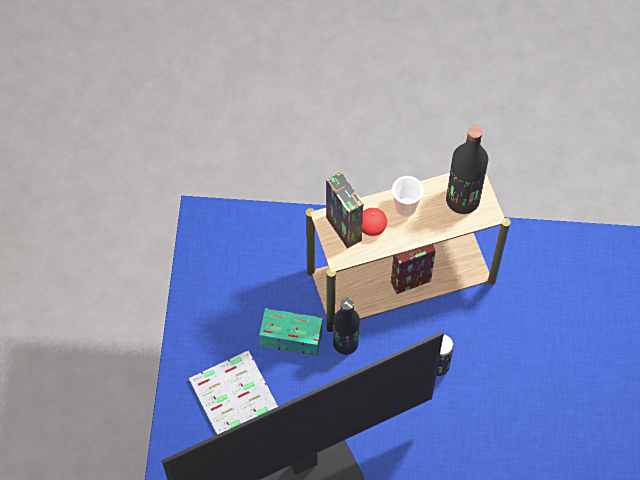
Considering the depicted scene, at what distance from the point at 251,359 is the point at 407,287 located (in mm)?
406

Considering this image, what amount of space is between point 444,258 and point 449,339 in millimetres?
289

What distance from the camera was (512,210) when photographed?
4784mm

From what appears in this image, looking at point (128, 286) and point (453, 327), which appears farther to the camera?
point (128, 286)

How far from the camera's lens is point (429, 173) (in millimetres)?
4841

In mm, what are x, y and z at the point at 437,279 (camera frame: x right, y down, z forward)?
(279, 94, 3680)

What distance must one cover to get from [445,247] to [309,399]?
80.4 cm

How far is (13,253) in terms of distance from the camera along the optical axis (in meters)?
4.72

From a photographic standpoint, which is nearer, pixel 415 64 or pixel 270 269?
pixel 270 269

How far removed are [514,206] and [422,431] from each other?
1.43 m

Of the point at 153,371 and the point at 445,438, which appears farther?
the point at 153,371

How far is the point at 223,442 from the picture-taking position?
3.02 meters

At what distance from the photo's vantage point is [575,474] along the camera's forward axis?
136.99 inches

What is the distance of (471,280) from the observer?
12.071 ft

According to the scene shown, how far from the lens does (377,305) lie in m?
3.65

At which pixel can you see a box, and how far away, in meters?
[344, 210], 3.238 meters

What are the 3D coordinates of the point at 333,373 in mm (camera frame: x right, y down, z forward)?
(31, 309, 3585)

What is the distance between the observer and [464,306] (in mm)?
3659
